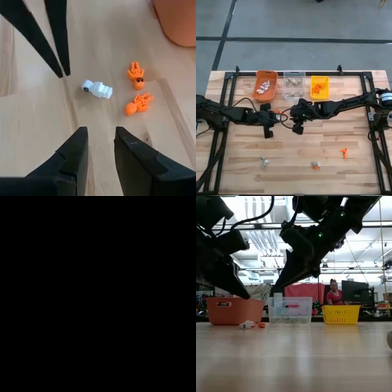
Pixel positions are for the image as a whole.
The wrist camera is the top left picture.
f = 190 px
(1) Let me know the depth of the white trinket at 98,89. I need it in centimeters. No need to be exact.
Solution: 21 cm
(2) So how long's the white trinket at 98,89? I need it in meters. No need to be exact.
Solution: 0.03 m
